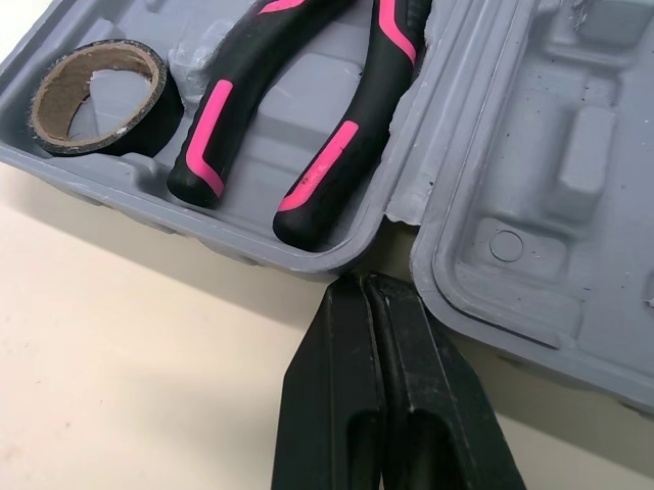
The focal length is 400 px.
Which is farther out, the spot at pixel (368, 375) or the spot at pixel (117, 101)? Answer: The spot at pixel (117, 101).
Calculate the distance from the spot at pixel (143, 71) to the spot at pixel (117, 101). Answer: 1.2 centimetres or so.
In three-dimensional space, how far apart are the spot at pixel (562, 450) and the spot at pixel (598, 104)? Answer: Just about 8.3 centimetres.
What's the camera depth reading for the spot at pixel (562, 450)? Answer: Around 8.4 centimetres.
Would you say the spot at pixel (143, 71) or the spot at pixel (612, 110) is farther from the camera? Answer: That would be the spot at pixel (143, 71).
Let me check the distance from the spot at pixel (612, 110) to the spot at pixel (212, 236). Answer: ~10.2 centimetres
